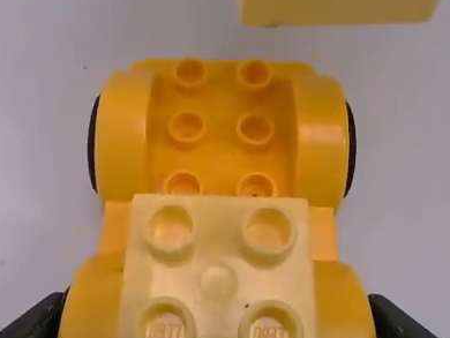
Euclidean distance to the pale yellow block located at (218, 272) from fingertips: 2.6 centimetres.
